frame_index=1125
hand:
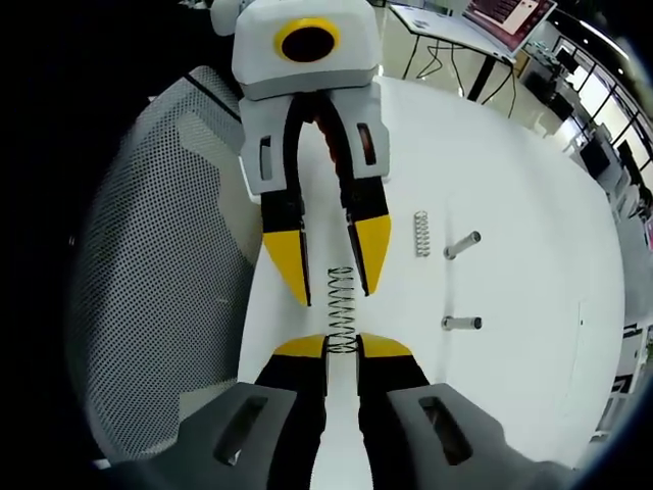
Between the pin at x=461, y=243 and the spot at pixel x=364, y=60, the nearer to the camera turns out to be the spot at pixel x=364, y=60.
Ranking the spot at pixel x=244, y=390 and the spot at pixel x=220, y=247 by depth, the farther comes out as the spot at pixel x=220, y=247.
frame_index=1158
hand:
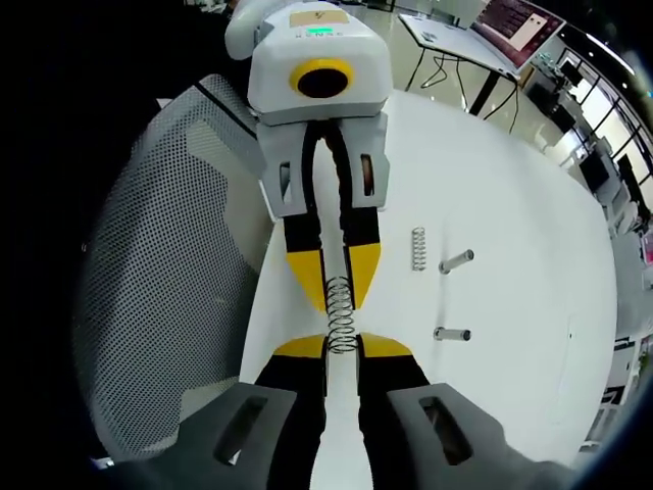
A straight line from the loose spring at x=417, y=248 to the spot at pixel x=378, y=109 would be 183 millimetres long.
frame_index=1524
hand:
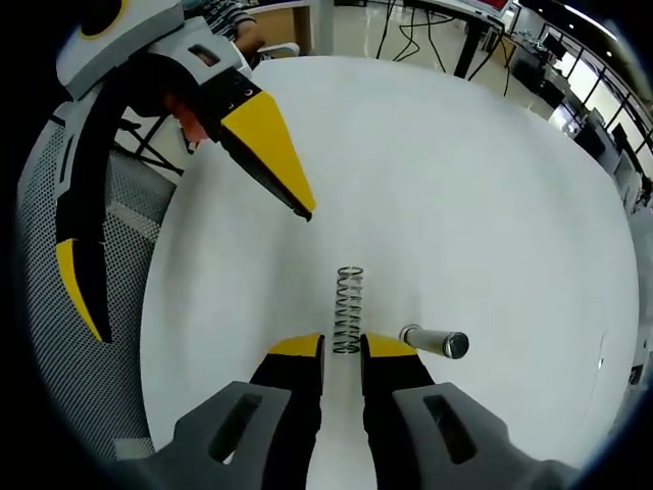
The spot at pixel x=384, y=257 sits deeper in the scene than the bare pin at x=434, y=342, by 64 millimetres.
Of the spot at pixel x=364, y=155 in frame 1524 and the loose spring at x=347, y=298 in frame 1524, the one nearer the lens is the loose spring at x=347, y=298 in frame 1524.
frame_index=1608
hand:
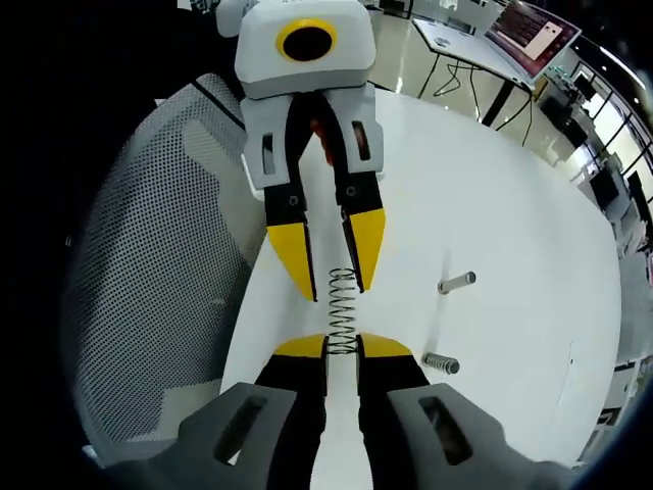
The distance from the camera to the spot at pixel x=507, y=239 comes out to 253 millimetres.
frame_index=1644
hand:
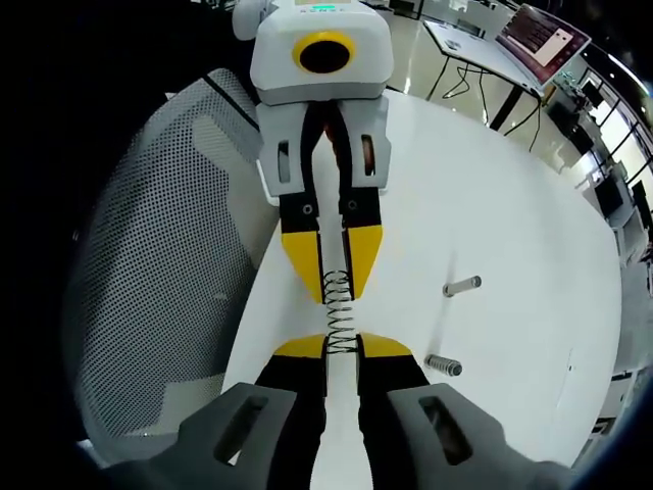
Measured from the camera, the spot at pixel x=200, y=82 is 130 millimetres away.
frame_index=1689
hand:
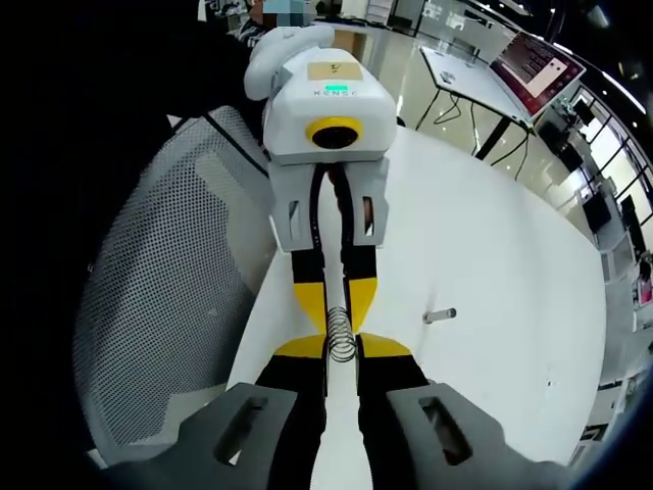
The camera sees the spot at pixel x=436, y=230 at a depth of 314 millimetres.
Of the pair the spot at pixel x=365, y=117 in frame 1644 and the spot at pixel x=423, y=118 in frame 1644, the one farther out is the spot at pixel x=423, y=118 in frame 1644.
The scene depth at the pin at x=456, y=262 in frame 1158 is 212 millimetres.
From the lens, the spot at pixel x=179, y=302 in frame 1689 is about 177 millimetres away.
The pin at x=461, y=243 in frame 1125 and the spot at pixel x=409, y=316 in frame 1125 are 94 millimetres apart.
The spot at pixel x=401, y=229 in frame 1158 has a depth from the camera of 263 millimetres.
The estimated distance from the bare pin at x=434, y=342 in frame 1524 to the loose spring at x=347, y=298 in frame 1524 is 64 millimetres.
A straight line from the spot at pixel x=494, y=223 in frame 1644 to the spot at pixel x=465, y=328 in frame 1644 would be 164 millimetres long.
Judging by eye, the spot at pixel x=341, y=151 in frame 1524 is 178 millimetres from the camera.
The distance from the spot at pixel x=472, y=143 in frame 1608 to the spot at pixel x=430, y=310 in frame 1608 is 333 millimetres.
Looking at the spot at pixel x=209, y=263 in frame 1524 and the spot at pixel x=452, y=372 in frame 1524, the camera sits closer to the spot at pixel x=452, y=372 in frame 1524.
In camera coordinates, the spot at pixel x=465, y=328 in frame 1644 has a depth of 207 millimetres.
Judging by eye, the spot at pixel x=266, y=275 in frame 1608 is 230 millimetres from the camera.
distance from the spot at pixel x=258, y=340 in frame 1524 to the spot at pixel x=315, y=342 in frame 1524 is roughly 49 millimetres
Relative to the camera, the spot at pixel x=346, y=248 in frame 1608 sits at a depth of 243 millimetres.
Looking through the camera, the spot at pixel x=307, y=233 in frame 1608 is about 120 millimetres away.
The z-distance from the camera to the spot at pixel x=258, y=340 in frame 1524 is 123 millimetres.
